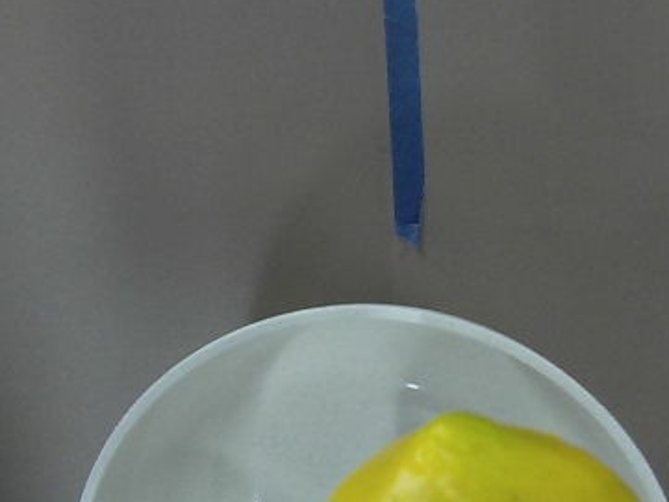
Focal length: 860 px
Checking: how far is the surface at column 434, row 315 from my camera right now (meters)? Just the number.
0.193
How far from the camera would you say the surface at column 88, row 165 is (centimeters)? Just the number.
28.2
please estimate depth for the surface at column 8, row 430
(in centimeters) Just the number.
30.0
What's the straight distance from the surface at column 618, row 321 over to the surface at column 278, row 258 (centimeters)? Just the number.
10.7
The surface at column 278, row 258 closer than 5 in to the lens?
No
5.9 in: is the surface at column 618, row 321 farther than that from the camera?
Yes
